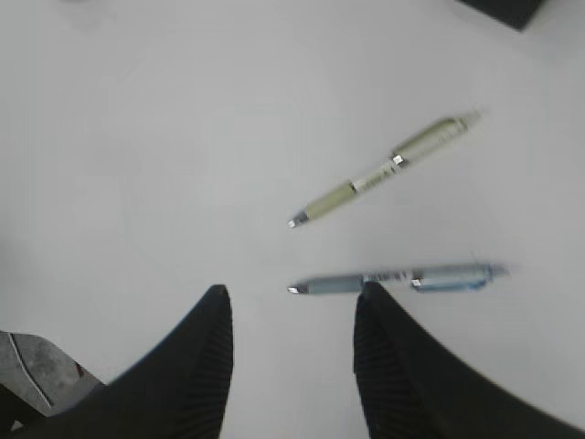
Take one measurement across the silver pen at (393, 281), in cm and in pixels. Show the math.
Real size ≈ 14.8 cm
Edge pixels: (288, 287), (501, 275)
Size in the image = sqrt((501 - 288)^2 + (287 - 275)^2) = 213 px
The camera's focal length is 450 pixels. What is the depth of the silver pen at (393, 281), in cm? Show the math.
Depth = focal length * real size / size in the image = 450 * 14.8 / 213 = 31.3 cm
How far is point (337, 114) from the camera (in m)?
0.327
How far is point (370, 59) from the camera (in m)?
0.322
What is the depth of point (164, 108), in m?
0.363
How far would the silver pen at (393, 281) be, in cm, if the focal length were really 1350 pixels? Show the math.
Depth = focal length * real size / size in the image = 1350 * 14.8 / 213 = 93.8 cm
